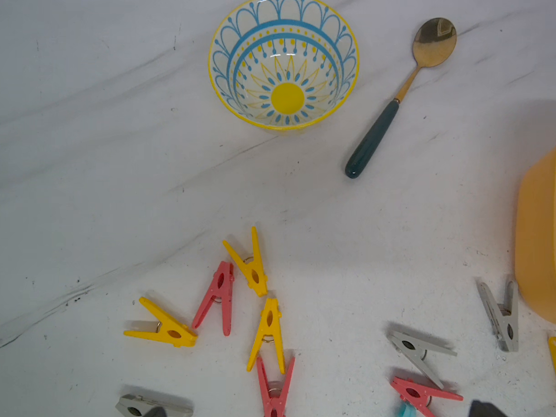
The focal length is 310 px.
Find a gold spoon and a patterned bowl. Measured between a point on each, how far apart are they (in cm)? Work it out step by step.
Gold spoon: at (436, 35), depth ~ 29.7 cm
Patterned bowl: at (285, 54), depth ~ 28.5 cm
Difference across the image ~ 14.8 cm
Depth difference = 29.7 - 28.5 = 1.2 cm
Straight-line distance = sqrt(difference across the image**2 + depth difference**2) = sqrt(14.8**2 + 1.2**2) = 14.8 cm
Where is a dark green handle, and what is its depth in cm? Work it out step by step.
Position in the image: (375, 134)
Opposite edges: (348, 176), (397, 102)
Size in the image = sqrt((397 - 348)**2 + (176 - 102)**2) = 89 px
Physical size ~ 8.5 cm
Distance = focal length * physical size / size in the image = 310 * 8.5 / 89 = 29.6 cm
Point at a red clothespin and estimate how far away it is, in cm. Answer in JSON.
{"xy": [417, 394], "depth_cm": 24.1}
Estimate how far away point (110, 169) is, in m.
0.27
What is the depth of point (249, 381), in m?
0.24
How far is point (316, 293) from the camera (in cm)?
26.0
